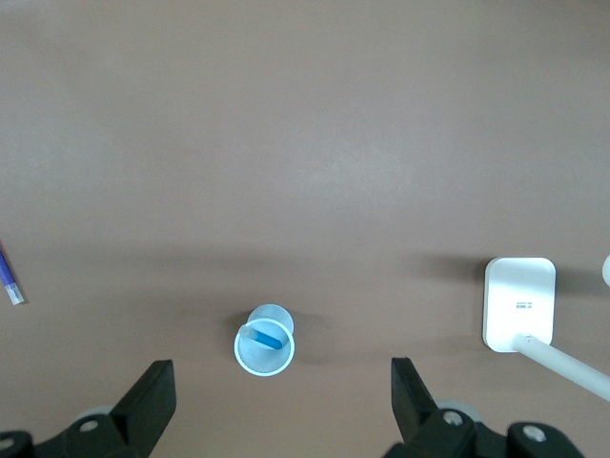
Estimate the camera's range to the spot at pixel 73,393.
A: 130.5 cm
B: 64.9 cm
B
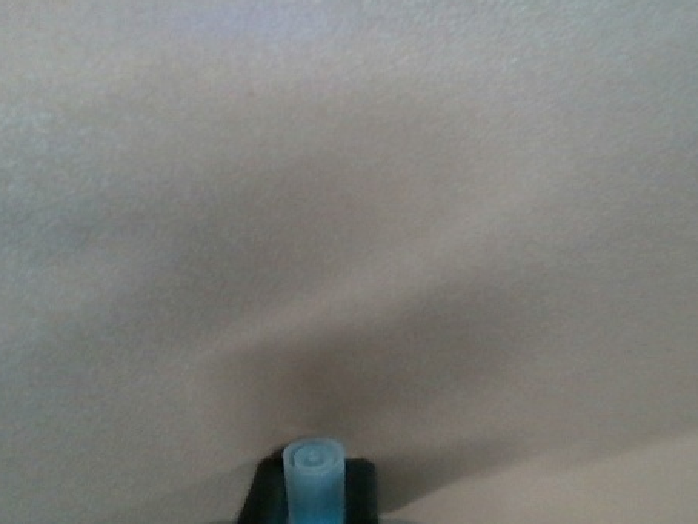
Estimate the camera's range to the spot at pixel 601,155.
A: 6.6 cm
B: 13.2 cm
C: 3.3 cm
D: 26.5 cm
B
